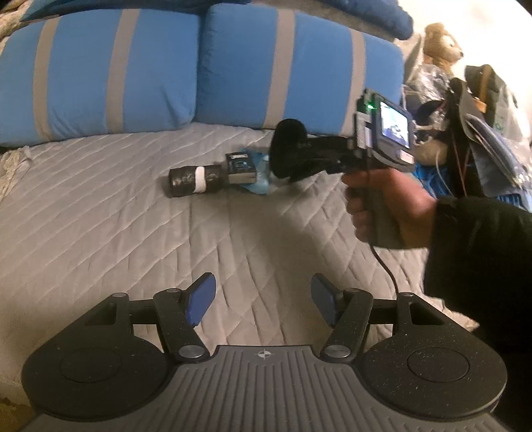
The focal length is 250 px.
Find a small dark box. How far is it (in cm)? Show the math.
Position in the image: (241, 167)
Opposite edges: (227, 169), (254, 166)
Apparent size = sqrt((254 - 227)**2 + (169 - 166)**2) = 27 px
Actual size ~ 4.7 cm
Distance from the camera = focal length * actual size / apparent size = 250 * 4.7 / 27 = 43.5 cm
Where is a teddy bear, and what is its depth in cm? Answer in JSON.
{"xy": [442, 51], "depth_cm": 62.4}
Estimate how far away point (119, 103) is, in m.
0.44
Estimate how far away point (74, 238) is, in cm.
29.1
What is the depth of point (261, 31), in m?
0.45
